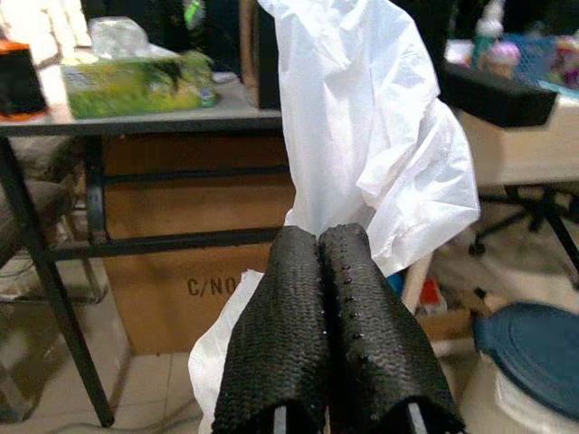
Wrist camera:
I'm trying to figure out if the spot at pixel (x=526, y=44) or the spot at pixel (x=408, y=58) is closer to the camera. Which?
Pretty sure it's the spot at pixel (x=408, y=58).

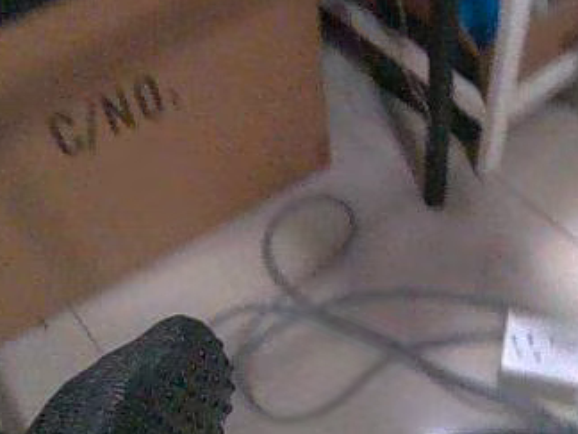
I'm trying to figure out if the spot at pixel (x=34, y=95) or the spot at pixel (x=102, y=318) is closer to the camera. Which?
Pretty sure it's the spot at pixel (x=34, y=95).

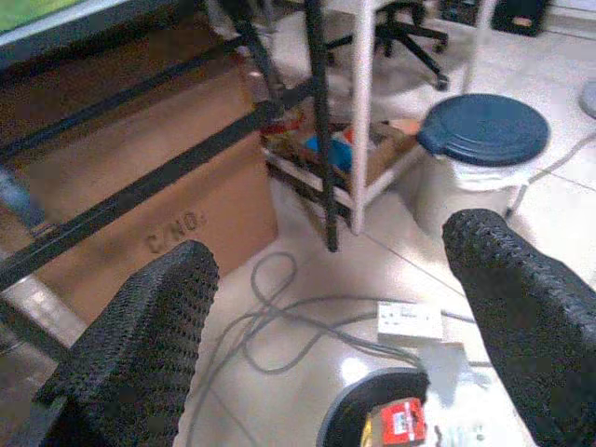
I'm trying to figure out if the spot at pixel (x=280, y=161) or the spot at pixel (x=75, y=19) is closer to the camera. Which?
Pretty sure it's the spot at pixel (x=75, y=19).

